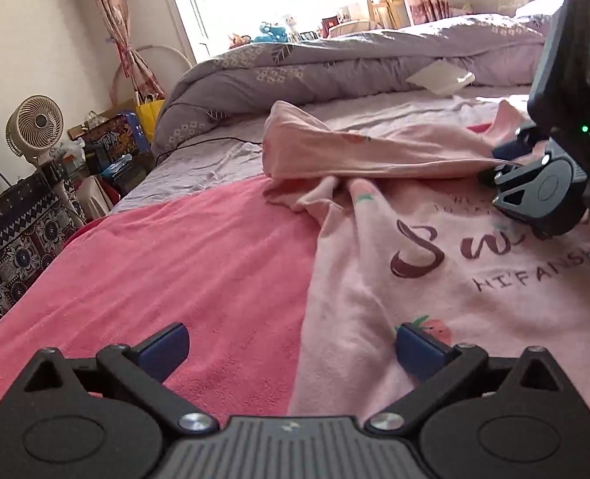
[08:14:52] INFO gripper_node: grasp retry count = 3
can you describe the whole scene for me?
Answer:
it's a bedroom seen from a gripper's camera, with a pale pink printed garment partly folded on a pinkish-red cloth over the bed. another dark gripper is at the right, and a patterned greyish-purple duvet is bunched up further back. there's a fan and some clutter off to the left, with a bright window behind.
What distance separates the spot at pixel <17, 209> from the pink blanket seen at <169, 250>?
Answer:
1205 mm
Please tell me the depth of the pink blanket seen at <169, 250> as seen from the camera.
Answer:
302 mm
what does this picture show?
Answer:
a pale pink top being handled by robot-style grippers on a bed with a pinkish-red cloth spread over it.
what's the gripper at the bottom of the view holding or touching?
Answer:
the pale pink garment, with its right finger
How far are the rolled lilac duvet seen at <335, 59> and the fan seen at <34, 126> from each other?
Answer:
1176 mm
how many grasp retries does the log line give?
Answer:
3 retries
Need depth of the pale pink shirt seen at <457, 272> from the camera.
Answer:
169 mm
